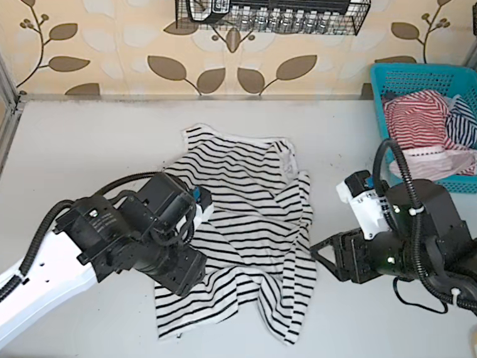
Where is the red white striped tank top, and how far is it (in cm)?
(417, 121), 107.3 cm
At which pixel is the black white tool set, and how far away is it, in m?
(271, 2), 0.849 m
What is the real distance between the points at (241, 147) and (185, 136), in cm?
14.2
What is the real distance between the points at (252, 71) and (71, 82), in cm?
48.3
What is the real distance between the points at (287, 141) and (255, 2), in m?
0.39
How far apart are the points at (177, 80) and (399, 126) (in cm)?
55.6
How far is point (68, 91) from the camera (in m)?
1.25
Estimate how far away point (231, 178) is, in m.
1.06
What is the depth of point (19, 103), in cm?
125.6
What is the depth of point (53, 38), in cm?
112.6
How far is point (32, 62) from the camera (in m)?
1.18
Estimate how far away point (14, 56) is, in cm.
117.5
